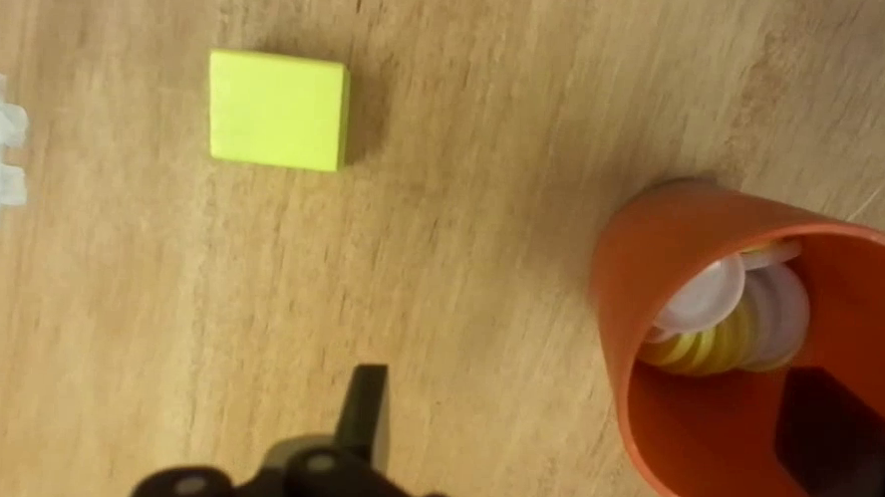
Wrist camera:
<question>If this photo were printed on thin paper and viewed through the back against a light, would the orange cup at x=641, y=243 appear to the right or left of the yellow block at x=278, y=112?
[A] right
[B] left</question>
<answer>[B] left</answer>
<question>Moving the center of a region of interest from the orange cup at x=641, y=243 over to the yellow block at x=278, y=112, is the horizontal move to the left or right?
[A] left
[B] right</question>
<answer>[A] left</answer>
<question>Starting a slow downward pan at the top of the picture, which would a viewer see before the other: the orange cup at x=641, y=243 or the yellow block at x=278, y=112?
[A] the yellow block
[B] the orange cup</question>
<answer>[A] the yellow block</answer>
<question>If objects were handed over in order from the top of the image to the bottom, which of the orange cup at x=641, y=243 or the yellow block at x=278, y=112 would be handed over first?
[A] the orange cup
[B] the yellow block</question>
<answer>[B] the yellow block</answer>
